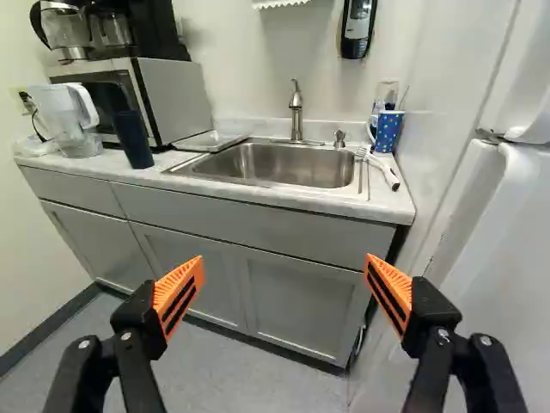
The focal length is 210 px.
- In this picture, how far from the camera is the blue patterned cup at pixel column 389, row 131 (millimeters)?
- roughly 735 mm
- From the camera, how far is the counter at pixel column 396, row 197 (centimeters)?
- roughly 48.9 cm
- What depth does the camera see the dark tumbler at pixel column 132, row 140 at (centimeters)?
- roughly 61.3 cm
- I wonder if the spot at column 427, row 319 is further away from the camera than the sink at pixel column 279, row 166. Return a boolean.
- false
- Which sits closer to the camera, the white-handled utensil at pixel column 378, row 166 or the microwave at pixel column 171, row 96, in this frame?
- the white-handled utensil
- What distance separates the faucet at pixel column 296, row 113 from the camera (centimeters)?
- roughly 87.3 cm
